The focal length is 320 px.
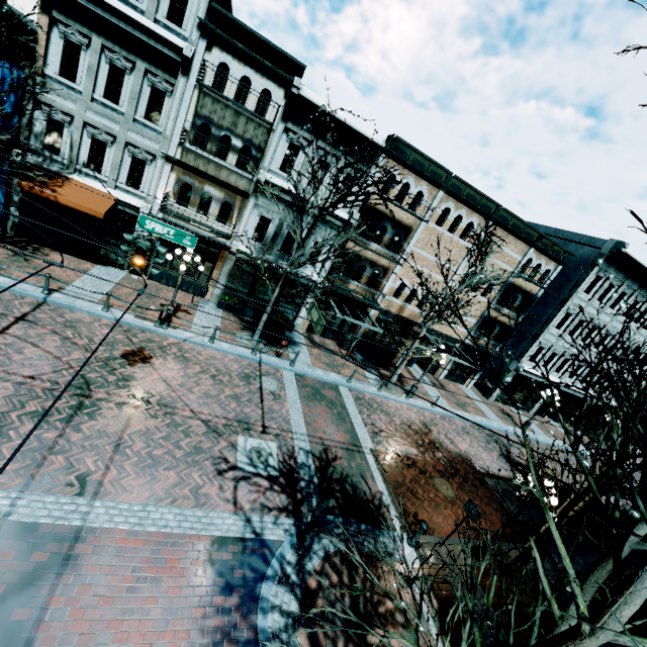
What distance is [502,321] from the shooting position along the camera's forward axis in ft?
77.4

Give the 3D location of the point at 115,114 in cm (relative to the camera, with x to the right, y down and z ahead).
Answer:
(-900, -904, 1402)

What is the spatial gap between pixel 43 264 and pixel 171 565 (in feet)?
45.2

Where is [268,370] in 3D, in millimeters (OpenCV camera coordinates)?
(-2559, 2183, 15023)

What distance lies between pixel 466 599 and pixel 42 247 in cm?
1993

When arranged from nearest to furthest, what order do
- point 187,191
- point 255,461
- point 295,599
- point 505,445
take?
point 295,599 < point 255,461 < point 187,191 < point 505,445

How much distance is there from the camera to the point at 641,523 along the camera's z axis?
3.82 meters

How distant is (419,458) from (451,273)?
11932 millimetres

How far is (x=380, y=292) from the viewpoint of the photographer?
1881 cm

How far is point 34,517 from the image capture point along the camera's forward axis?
6457 mm

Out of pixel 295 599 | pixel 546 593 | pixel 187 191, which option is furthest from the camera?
pixel 187 191

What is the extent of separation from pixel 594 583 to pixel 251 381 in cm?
1163

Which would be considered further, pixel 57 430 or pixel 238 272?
pixel 238 272

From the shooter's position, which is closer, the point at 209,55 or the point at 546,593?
the point at 546,593

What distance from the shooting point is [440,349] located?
2.83 m

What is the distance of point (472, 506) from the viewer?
976 centimetres

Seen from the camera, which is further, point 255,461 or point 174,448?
point 255,461

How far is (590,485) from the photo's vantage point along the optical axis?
317cm

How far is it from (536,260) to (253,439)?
70.4 feet

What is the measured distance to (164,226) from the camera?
10.1m

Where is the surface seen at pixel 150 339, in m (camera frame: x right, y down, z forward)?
(-7.00, 0.63, 13.05)

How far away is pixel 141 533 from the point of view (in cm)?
705

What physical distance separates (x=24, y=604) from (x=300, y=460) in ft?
23.1
